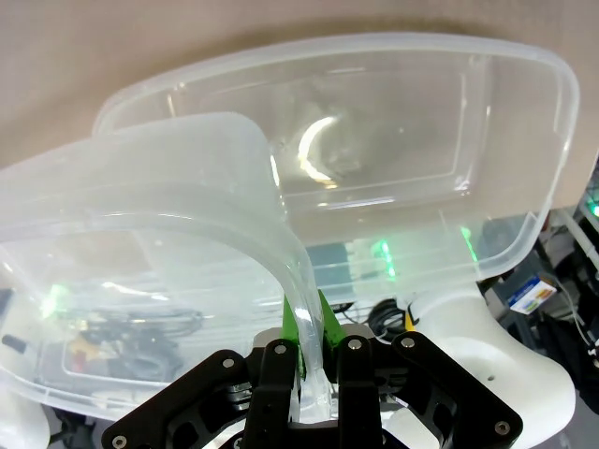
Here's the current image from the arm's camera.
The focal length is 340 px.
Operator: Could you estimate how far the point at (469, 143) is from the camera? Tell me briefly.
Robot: Somewhere near 30 cm.
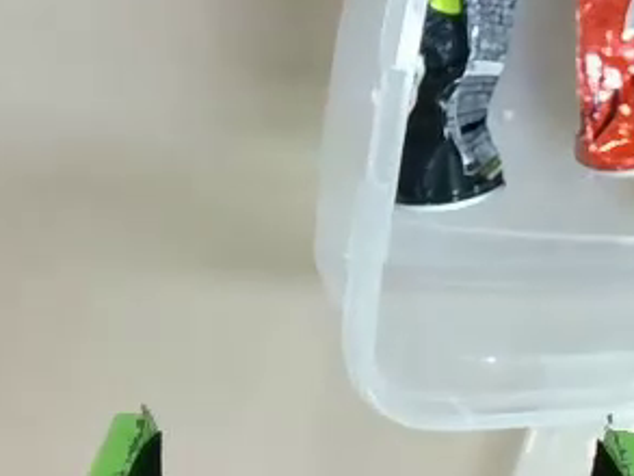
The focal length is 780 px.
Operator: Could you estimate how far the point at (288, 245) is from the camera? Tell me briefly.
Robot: Somewhere near 45 cm.
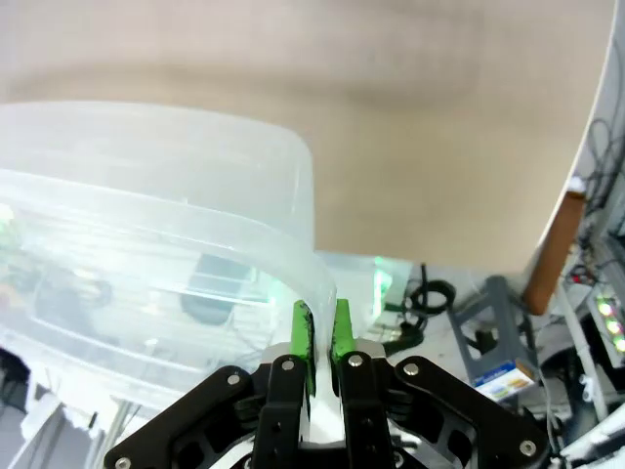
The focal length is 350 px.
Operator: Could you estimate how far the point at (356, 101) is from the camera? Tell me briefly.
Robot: Somewhere near 24 cm.
